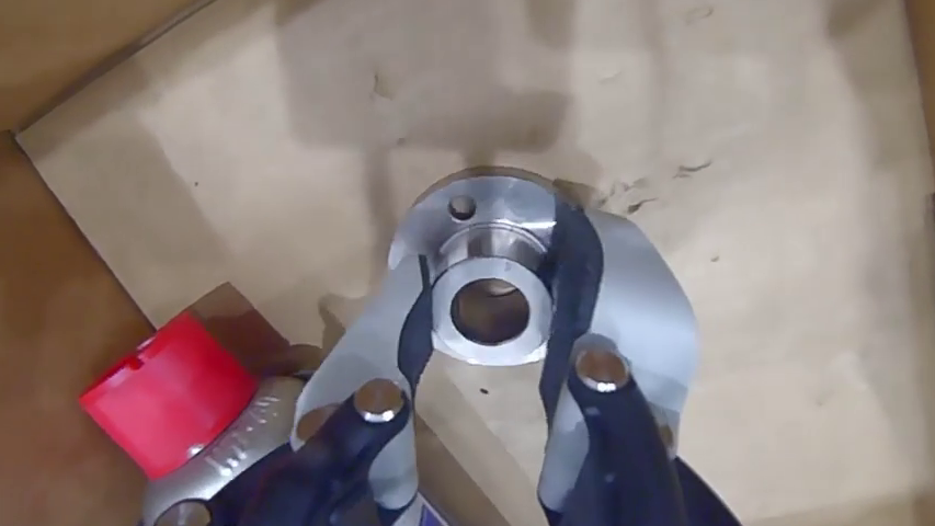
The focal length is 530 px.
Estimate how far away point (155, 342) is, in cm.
12.3
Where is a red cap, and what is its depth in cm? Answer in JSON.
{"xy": [182, 388], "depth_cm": 12.3}
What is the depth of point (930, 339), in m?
0.13
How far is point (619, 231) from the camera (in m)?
0.11
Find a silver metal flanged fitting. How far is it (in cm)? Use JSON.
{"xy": [483, 228], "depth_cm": 12.1}
